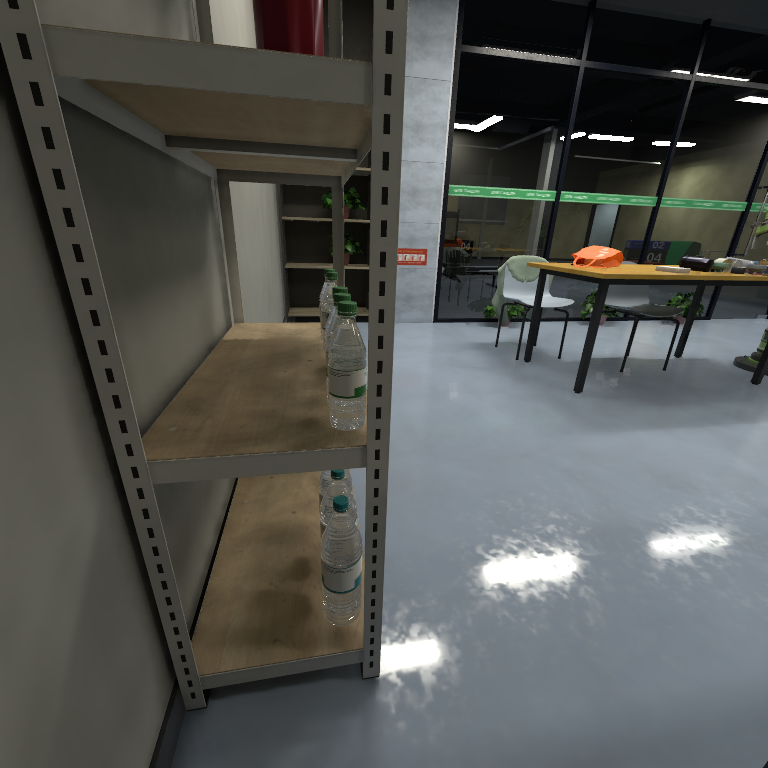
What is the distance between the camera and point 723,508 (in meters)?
1.40

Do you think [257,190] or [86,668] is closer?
[86,668]

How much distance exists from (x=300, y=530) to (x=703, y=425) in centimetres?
220.7

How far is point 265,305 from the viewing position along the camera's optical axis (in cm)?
239.8

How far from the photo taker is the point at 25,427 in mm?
391

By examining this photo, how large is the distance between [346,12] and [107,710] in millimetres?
4750

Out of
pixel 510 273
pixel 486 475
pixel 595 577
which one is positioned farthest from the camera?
pixel 510 273

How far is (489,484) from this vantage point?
1.50 meters

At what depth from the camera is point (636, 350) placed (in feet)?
11.14

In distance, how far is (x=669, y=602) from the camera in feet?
3.38

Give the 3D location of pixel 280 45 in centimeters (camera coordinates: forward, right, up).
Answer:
(46.0, -12.7, 41.6)

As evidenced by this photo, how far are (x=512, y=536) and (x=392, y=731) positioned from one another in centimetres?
66.8

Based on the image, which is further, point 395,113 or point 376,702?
point 376,702

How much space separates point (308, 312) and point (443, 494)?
303.3 centimetres

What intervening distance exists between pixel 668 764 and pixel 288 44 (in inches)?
52.71

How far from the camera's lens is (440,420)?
6.552 ft

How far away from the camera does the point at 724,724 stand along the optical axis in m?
0.77

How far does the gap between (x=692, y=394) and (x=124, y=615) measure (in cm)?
307.6

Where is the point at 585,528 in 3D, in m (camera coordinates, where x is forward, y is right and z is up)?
(1.284, 0.692, -0.496)

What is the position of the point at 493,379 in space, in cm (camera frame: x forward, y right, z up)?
(259.4, 75.9, 3.1)

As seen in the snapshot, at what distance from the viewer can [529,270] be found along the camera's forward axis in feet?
10.46

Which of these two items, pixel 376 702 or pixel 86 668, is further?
pixel 376 702

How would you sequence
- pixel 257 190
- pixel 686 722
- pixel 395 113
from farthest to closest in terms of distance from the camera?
pixel 257 190 > pixel 686 722 > pixel 395 113
